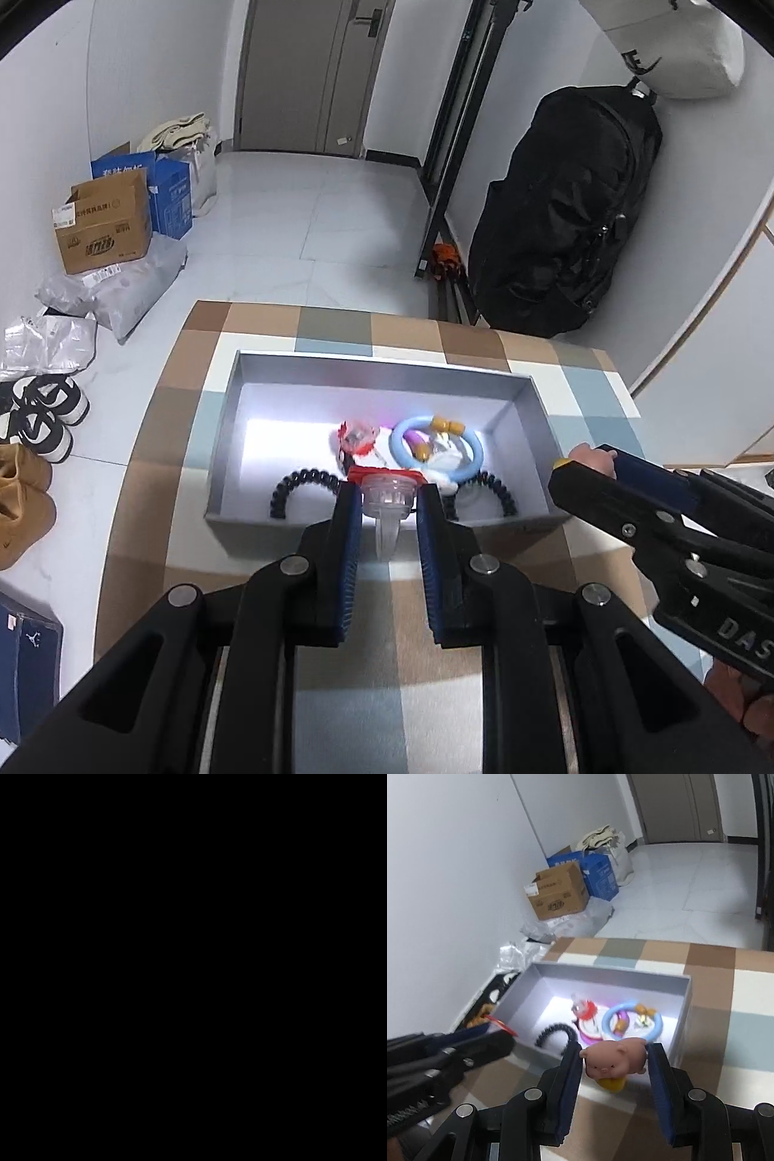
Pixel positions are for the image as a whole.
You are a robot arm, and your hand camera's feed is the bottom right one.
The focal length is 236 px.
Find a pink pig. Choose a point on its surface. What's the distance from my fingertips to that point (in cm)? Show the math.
Where the fingertips would meet: at (617, 1053), depth: about 12.9 cm
Pink pig: at (616, 1058), depth: about 10.4 cm
Forward = object depth - fingertip depth = 10.4 - 12.9 = -2.5 cm
Right of the fingertips: about -0.1 cm
Down from the fingertips: about -0.5 cm
Straight-line distance = sqrt(forward^2 + right^2 + down^2) = sqrt((-2.5)^2 + (-0.1)^2 + (-0.5)^2) = 2.6 cm
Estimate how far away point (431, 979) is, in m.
0.752
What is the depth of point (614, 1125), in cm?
17.5
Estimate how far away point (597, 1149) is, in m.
0.162
